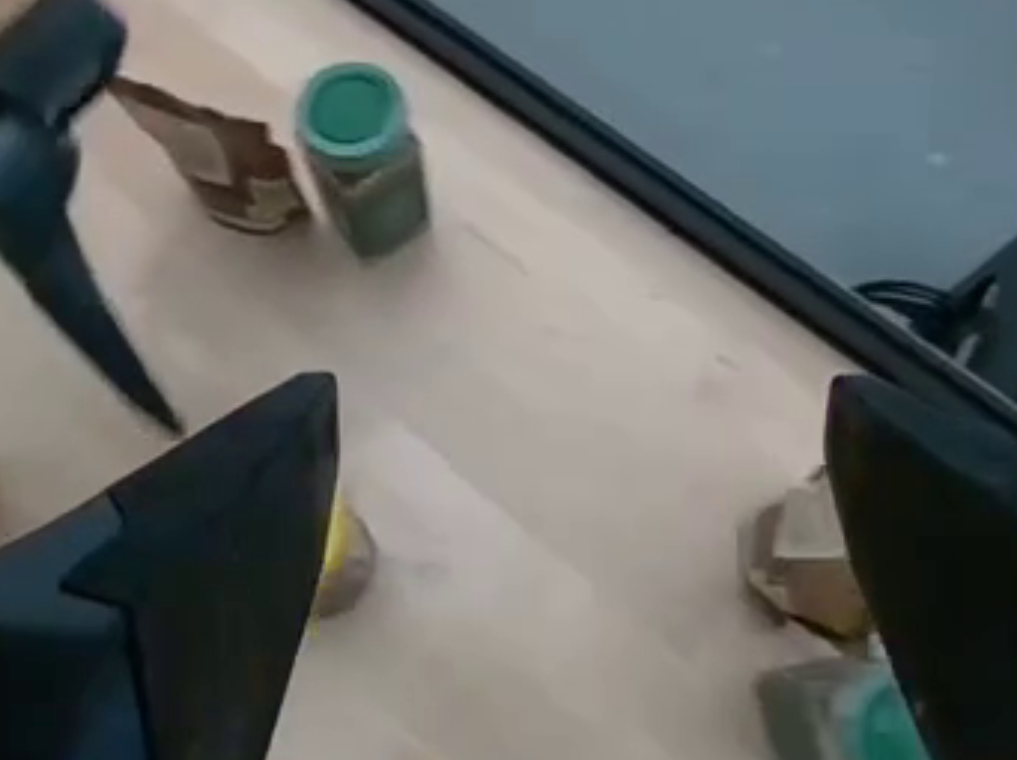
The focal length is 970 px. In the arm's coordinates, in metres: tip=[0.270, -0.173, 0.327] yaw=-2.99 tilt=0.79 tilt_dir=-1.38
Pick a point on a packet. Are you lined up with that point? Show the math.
Packet: at (231, 162)
Spot straight below the gripper: (550, 606)
Offset right in the image ≈ -0.137 m
Offset up in the image ≈ 0.178 m
Image right, in the arm's axes = (cos(yaw), sin(yaw)) = (cos(-2.99), sin(-2.99)) = (-0.989, -0.151)
Image up, in the arm's axes = (-sin(yaw), cos(yaw)) = (0.151, -0.989)
Move = offset right × image right + offset up × image up = -0.137 × (-0.989, -0.151) + 0.178 × (0.151, -0.989) = (0.162, -0.155) m
New position = tip + move = (0.270, -0.173) + (0.162, -0.155) = (0.432, -0.328) m
Length of the move = √(0.162² + (-0.155)²) = 0.224 m
Lined up (within 0.02 m)? 0.224 ≥ 0.02, so no
